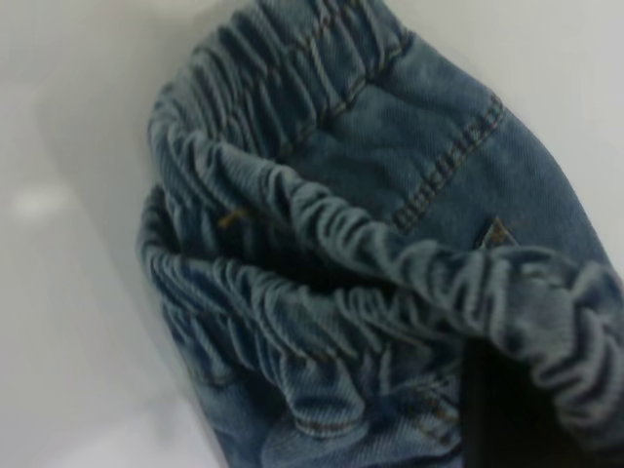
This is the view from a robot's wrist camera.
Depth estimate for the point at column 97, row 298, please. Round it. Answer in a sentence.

The range from the camera to the point at column 97, row 298 is 18 cm.

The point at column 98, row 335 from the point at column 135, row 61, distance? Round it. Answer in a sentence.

The actual distance between the point at column 98, row 335 and the point at column 135, row 61 is close to 8 cm.

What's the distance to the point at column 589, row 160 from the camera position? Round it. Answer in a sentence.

The depth at the point at column 589, row 160 is 28 cm.

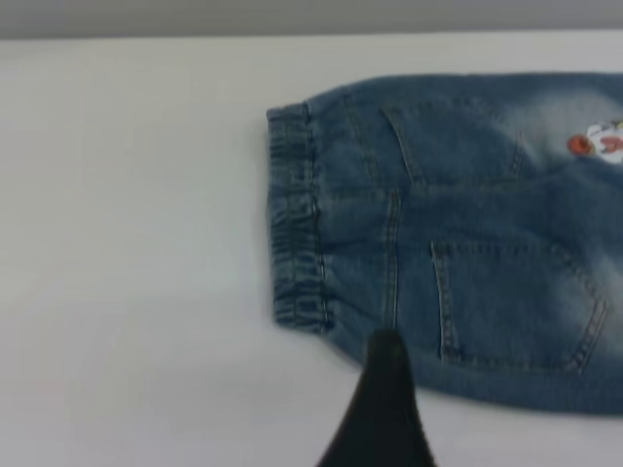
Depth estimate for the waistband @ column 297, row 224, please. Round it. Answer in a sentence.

The range from the camera to the waistband @ column 297, row 224 is 52 cm.

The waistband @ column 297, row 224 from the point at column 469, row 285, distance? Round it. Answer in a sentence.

The actual distance between the waistband @ column 297, row 224 and the point at column 469, row 285 is close to 16 cm.

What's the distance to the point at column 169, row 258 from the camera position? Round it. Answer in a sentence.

The depth at the point at column 169, row 258 is 52 cm.

